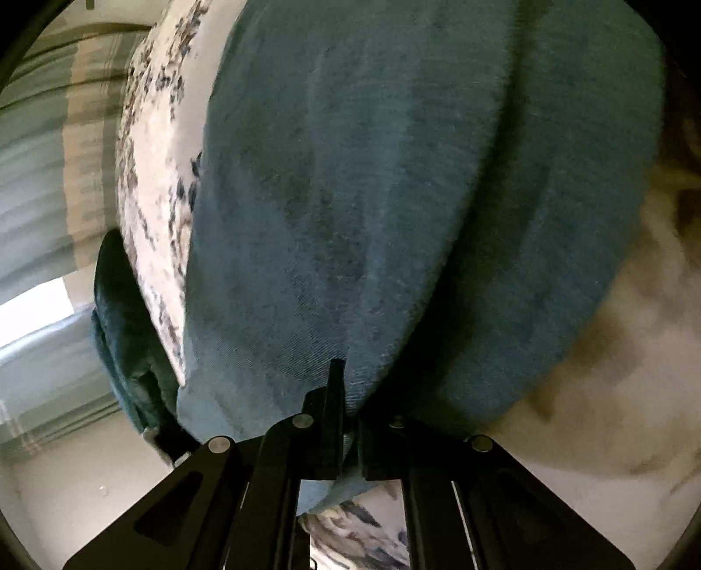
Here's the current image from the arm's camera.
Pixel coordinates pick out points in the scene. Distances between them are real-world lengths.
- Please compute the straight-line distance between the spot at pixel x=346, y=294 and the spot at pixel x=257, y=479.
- approx. 2.6 inches
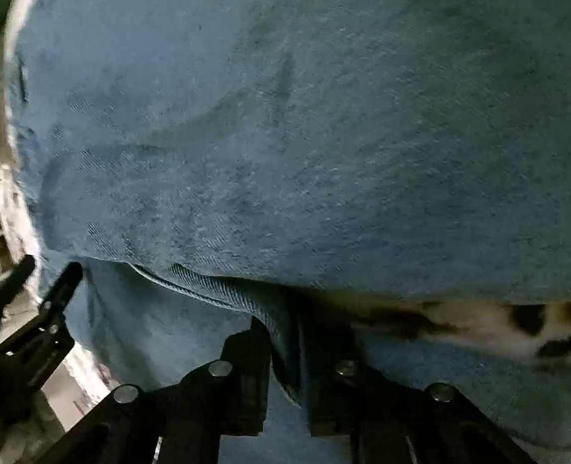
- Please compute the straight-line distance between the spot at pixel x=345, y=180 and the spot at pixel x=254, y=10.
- approx. 1.9 inches
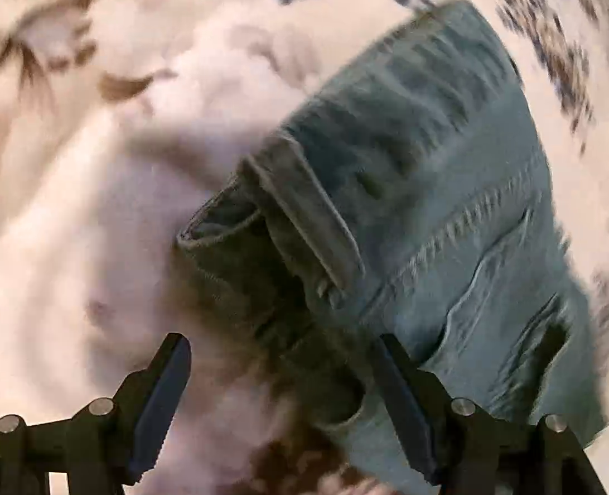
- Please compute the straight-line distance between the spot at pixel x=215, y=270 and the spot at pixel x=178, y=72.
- approx. 3.0 inches
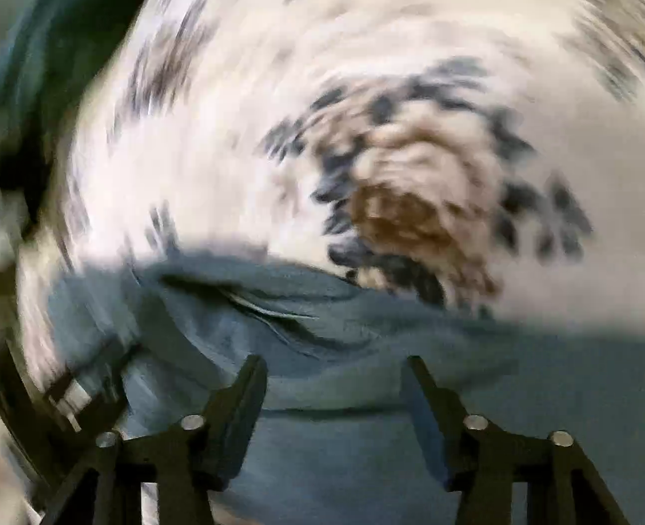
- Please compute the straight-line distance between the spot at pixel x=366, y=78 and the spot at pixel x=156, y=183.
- approx. 4.6 inches
